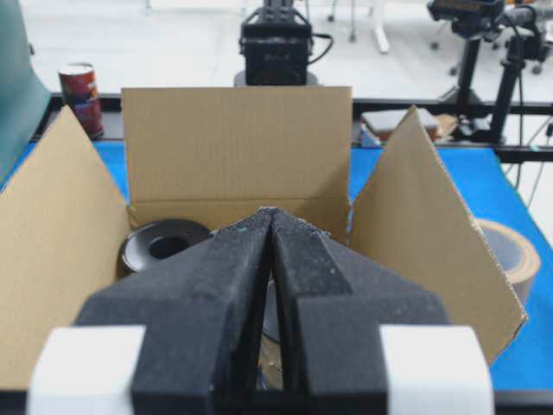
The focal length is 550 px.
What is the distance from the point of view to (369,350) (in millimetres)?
66

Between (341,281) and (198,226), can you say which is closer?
(341,281)

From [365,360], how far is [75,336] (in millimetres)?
35

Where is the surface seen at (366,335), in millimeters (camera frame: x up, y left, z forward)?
(-16, -13, 69)

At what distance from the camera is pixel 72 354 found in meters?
0.07

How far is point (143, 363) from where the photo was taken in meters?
0.06

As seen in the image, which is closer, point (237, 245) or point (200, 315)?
point (200, 315)

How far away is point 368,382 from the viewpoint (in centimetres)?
6.2

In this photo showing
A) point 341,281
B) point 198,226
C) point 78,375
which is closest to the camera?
point 78,375

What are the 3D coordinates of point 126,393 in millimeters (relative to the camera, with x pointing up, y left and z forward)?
(-21, 16, 61)

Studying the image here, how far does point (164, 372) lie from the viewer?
6.3 centimetres

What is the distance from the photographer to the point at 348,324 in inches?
2.77

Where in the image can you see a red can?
(80,94)

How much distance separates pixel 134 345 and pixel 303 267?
0.122 feet

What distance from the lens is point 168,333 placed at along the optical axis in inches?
2.70

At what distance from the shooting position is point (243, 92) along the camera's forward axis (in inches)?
18.00
